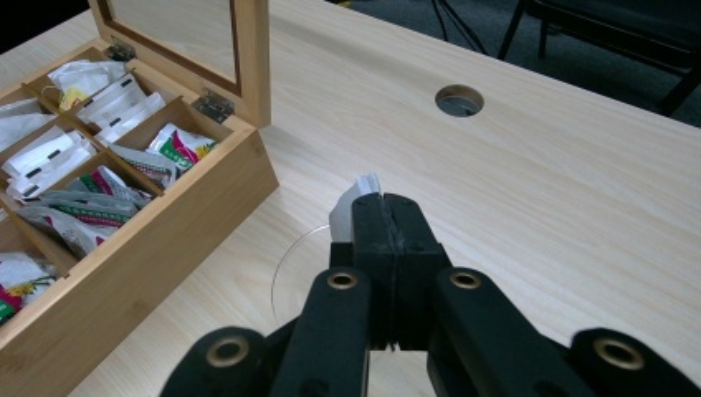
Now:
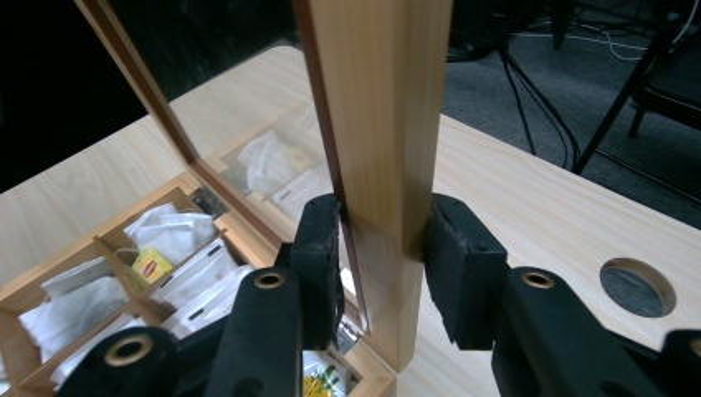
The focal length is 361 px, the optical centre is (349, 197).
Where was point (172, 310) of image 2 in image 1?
[97, 129]
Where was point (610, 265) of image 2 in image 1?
[447, 94]
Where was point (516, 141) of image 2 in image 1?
hidden
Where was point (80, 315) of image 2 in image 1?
[19, 132]
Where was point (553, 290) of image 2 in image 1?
on the gripper
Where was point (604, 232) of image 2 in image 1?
[444, 71]
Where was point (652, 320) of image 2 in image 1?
[466, 118]
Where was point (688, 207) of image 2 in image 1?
hidden
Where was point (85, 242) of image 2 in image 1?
[14, 87]
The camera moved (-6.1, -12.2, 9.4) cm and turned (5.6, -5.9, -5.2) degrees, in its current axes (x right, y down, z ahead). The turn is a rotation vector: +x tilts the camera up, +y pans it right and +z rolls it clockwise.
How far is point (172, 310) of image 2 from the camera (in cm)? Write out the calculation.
Same point in image 1: (97, 129)
Lens distortion: small
Without the rotation = (97, 129) rotated by (-5.6, 5.9, 5.2) degrees = (157, 149)
Shift in y = 149 - 310 = -161 px
Pixels from centre = 149 - 197 = -48 px
Depth = (focal length × move down - pixels from centre × move ahead) / shift = (361 × (-12.2) - (-48) × 9.4) / (-161) = (-4404.2 - (-451.2)) / (-161) = -3953 / (-161) = 24.6 cm
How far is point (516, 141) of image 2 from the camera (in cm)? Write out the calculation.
Same point in image 1: hidden, so can't triangulate
Estimated depth ≈ 128.3 cm
